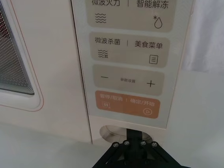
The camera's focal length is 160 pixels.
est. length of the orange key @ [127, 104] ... 6 cm.
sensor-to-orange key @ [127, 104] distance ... 14 cm.
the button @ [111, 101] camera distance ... 14 cm.
